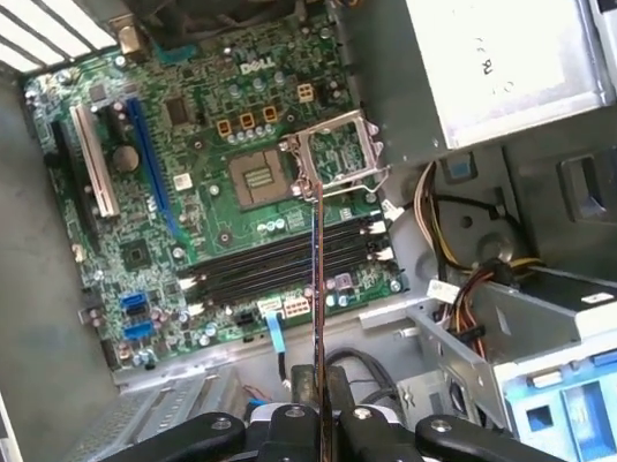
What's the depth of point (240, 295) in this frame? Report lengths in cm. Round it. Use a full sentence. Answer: Measured from the camera, point (240, 295) is 35 cm away.
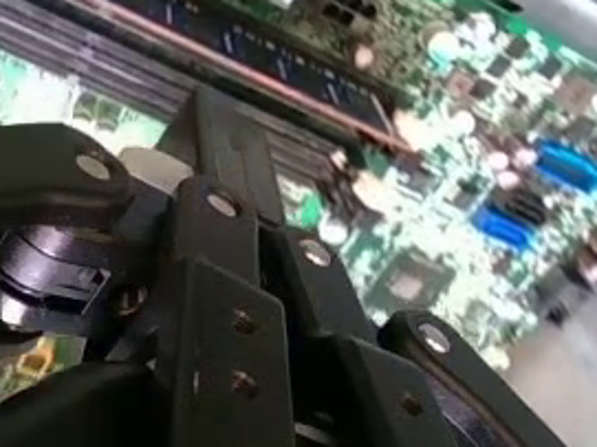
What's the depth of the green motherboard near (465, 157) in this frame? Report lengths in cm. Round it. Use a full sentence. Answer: Measured from the camera, the green motherboard near (465, 157) is 26 cm away.
